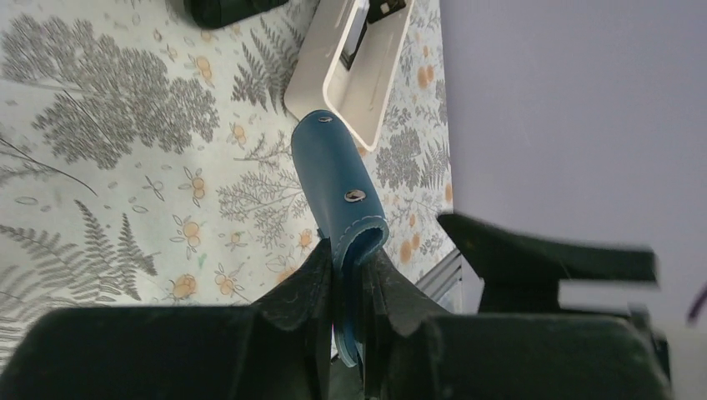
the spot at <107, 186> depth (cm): 23
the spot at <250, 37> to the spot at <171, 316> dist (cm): 34
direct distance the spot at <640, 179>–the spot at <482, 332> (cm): 73
